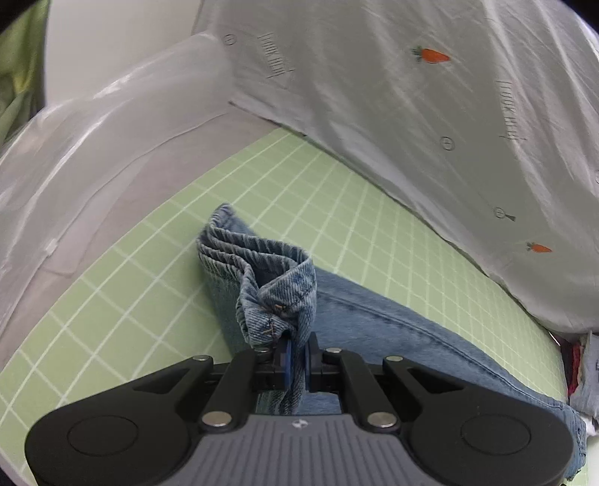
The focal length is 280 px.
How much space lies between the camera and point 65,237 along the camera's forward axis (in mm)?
201

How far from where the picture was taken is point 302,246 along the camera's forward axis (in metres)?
0.33

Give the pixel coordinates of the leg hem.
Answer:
(270, 276)

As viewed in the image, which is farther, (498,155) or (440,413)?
(498,155)

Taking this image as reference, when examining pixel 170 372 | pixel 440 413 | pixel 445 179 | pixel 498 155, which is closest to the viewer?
pixel 440 413

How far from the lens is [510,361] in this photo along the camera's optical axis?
39.8 centimetres

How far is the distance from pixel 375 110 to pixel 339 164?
134 millimetres

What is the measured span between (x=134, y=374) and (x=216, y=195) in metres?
0.23

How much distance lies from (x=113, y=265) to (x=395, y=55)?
1.757ft

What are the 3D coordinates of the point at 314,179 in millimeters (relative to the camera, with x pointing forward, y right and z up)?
(442, 22, 145)

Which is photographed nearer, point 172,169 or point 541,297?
point 172,169

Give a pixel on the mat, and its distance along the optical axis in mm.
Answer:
(261, 179), 381 mm

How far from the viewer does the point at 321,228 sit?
36.9cm

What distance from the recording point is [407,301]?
0.36m

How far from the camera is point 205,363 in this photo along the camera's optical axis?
0.288ft

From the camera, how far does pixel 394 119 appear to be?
461 mm

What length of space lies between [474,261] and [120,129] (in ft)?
2.24

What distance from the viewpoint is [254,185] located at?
365mm

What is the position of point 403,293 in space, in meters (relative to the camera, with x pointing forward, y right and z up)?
(0.365, 0.139, -0.034)
